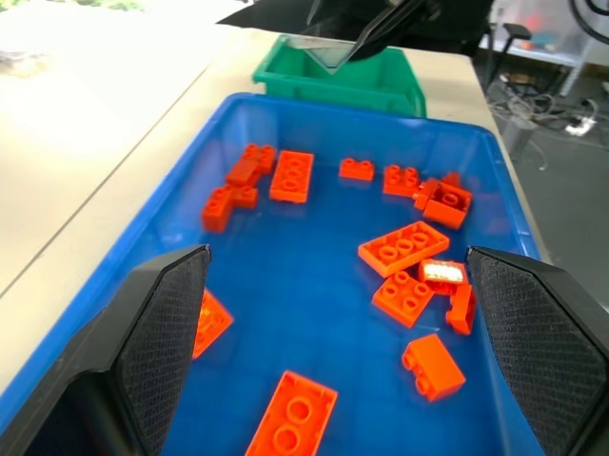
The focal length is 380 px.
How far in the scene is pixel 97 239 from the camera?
11.11 inches

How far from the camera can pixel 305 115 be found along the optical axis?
1.099ft

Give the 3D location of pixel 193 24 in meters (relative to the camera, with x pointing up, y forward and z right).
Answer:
(0.371, 0.667, -0.196)

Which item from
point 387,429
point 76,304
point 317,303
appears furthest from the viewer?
point 317,303

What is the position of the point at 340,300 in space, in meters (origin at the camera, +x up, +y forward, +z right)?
(-0.047, 0.250, 0.024)

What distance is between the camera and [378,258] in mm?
266

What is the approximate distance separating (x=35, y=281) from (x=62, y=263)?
0.020 m

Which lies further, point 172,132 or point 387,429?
point 172,132

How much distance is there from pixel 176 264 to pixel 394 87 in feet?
1.336

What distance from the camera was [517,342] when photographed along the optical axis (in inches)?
3.11

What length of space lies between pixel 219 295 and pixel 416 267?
139mm

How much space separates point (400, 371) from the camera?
21.7cm

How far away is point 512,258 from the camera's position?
0.087 meters

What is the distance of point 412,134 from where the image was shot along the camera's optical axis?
0.328 meters

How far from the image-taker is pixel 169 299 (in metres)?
0.074

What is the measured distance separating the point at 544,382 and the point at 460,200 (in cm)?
26.1

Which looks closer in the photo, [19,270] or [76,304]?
[76,304]

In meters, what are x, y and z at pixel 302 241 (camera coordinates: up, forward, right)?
(-0.009, 0.286, -0.001)

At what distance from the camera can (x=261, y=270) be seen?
265 millimetres

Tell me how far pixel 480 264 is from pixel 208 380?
0.165m

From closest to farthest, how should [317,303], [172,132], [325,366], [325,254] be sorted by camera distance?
[325,366] → [317,303] → [325,254] → [172,132]

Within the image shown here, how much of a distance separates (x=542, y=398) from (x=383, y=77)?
41.0 centimetres

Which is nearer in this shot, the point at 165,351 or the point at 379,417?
the point at 165,351
